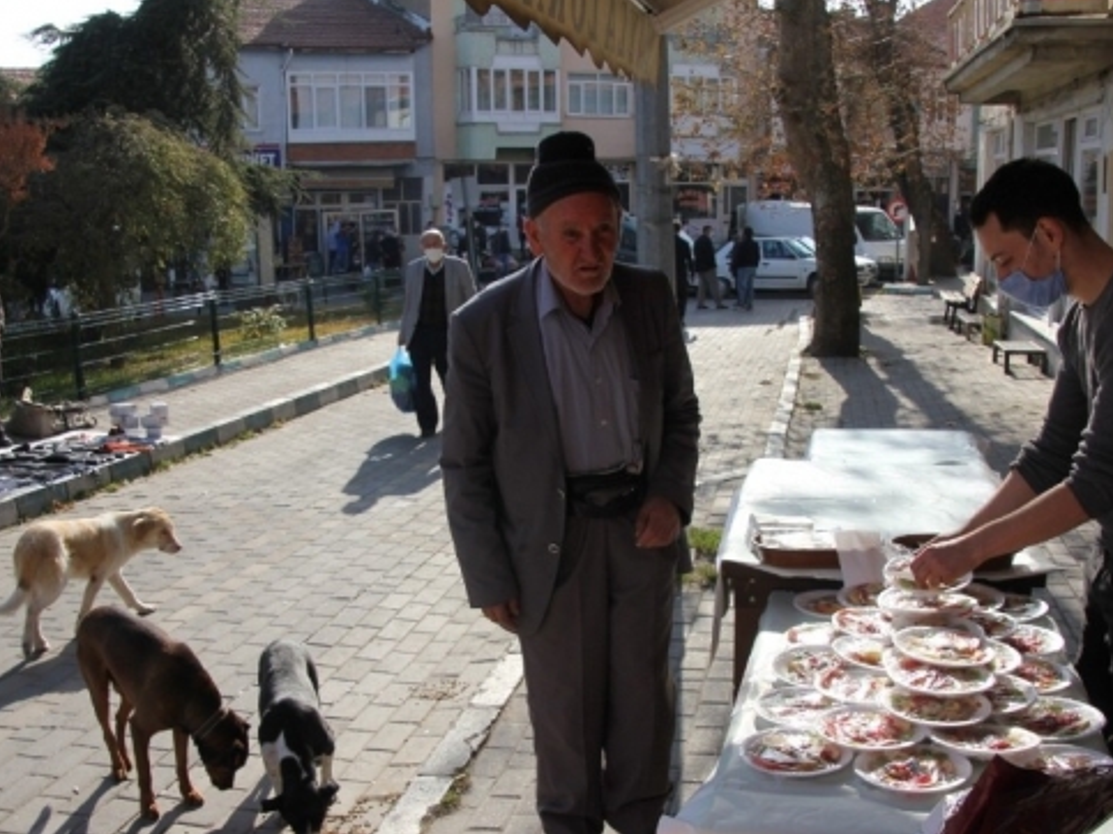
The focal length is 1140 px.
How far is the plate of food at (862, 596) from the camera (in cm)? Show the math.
Edges: (842, 588), (885, 588)
Real size ≈ 13.0 cm
Size in the image = 885 − 842 = 43 px
Depth = focal length × real size / size in the image = 1140 × 13.0 / 43 = 344.7 cm
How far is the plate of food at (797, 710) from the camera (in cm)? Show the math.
Edges: (758, 698), (836, 707)
Real size ≈ 19.4 cm
Size in the image = √((836 − 758)² + (707 − 698)²) = 79 px
Depth = focal length × real size / size in the image = 1140 × 19.4 / 79 = 279.9 cm
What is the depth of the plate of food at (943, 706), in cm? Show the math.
Edges: (880, 703), (992, 712)
Real size ≈ 26.6 cm
Size in the image = √((992 − 880)² + (712 − 703)²) = 112 px
Depth = focal length × real size / size in the image = 1140 × 26.6 / 112 = 270.8 cm
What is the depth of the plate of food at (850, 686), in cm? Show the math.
Edges: (814, 677), (882, 691)
Real size ≈ 17.6 cm
Size in the image = √((882 − 814)² + (691 − 677)²) = 69 px
Depth = focal length × real size / size in the image = 1140 × 17.6 / 69 = 290.8 cm
